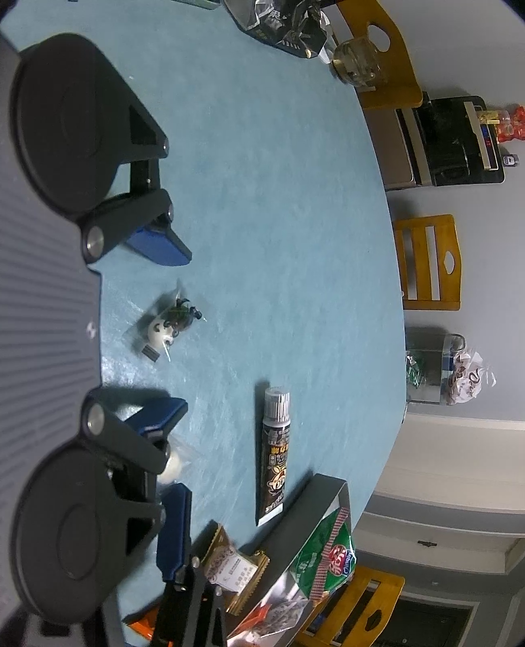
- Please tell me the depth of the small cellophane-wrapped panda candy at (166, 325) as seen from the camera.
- The small cellophane-wrapped panda candy at (166, 325) sits about 153 millimeters away.
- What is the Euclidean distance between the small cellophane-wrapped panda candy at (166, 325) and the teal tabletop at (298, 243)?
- They're about 165 millimeters apart.
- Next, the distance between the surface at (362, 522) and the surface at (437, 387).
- Approximately 2223 millimeters.
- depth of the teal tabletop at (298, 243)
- Approximately 270 millimeters.
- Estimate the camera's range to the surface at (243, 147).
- 211 millimeters from the camera.
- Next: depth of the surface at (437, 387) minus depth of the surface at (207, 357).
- The surface at (437, 387) sits 1195 millimeters further back.
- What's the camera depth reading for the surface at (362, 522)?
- Estimated at 2637 millimeters.
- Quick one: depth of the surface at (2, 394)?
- About 33 millimeters.
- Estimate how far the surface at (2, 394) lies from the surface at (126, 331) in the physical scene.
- They're about 115 millimeters apart.
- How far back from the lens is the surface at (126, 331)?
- Looks like 144 millimeters.
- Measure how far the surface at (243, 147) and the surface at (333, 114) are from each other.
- 262 millimeters
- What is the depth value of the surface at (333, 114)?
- The depth is 358 millimeters.
